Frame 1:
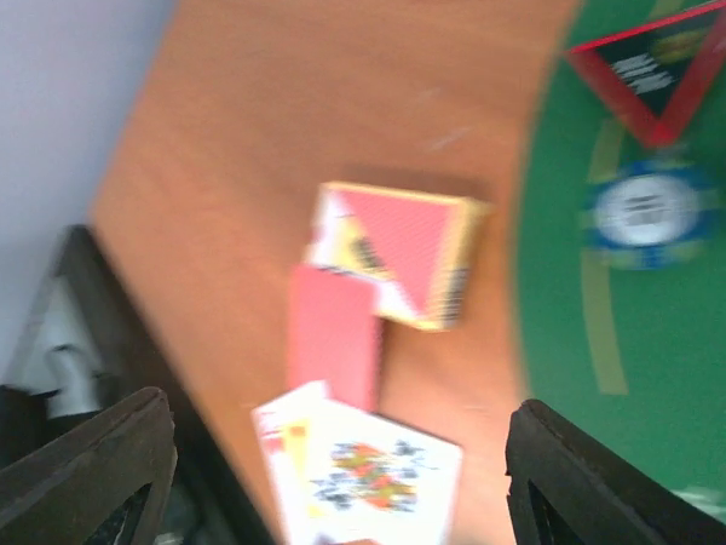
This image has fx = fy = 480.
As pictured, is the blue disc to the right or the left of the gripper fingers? right
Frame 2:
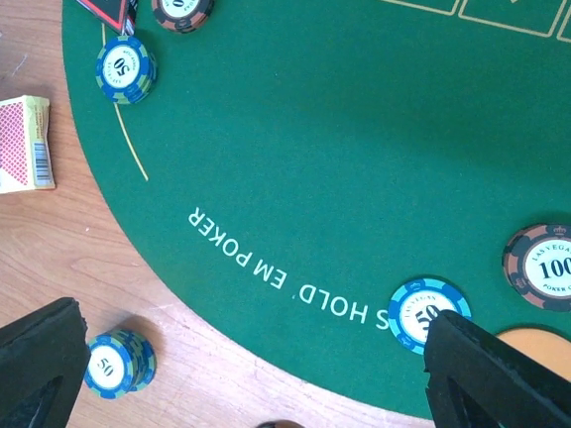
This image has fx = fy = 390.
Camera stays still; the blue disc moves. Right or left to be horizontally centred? left
